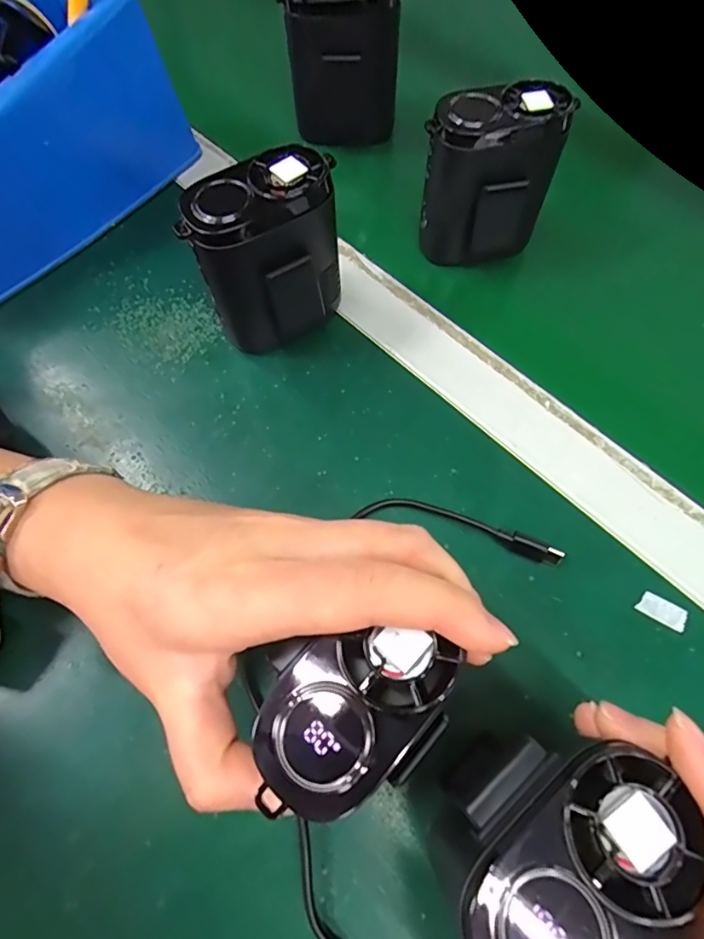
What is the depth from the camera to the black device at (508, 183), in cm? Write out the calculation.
Opposite edges: (499, 85), (499, 259)
Real size across the view: about 9.5 cm
Apparent size = 259 - 85 = 174 px
Focal length: about 520 px
Depth = focal length * real size / apparent size = 520 * 9.5 / 174 = 28.4 cm
